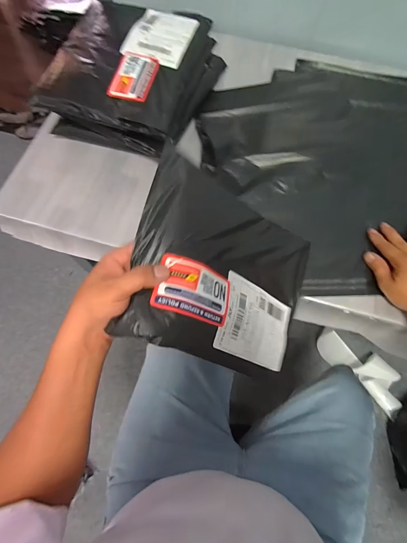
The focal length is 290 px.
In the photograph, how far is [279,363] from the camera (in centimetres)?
42.2

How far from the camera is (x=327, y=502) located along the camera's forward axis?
473 mm

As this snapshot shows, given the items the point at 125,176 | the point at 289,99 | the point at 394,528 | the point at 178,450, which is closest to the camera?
the point at 178,450

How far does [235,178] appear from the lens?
0.53 m

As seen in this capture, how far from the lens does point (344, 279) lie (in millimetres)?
482

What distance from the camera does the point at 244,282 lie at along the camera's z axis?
38.1cm

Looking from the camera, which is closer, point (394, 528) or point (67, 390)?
point (67, 390)

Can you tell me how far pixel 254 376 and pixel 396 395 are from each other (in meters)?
0.48

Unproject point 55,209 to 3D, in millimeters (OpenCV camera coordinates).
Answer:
(-272, -114, 526)

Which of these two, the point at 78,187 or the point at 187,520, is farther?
the point at 78,187

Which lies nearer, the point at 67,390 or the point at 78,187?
the point at 67,390

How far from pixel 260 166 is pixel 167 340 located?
0.40 metres

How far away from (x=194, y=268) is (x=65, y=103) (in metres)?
0.37

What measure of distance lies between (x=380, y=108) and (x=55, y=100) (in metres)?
0.62

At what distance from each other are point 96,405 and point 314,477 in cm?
76.7

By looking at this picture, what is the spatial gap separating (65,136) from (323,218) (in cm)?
52.3

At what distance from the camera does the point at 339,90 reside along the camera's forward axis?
0.60 m

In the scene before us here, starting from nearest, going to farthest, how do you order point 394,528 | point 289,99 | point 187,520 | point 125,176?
1. point 187,520
2. point 125,176
3. point 289,99
4. point 394,528

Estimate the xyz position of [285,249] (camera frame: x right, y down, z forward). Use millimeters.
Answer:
(131, -35, 456)

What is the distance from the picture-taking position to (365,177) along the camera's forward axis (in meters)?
0.54

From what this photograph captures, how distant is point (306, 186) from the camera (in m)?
0.53

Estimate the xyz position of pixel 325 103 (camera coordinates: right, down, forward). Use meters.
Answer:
(0.258, -0.355, 0.601)

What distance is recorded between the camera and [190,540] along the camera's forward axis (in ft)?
0.86
